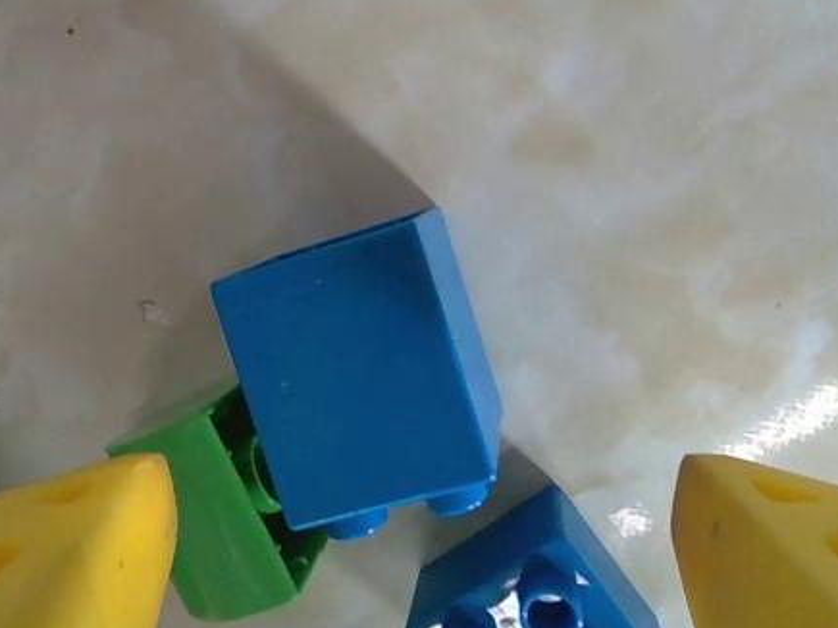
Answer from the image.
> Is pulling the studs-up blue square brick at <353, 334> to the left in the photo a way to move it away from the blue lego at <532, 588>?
Yes.
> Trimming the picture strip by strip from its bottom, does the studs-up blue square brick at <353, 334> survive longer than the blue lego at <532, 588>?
Yes.
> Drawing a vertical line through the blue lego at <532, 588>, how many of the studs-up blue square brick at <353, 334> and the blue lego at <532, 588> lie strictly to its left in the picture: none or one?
One.
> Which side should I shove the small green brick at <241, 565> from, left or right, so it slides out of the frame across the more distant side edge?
Left.
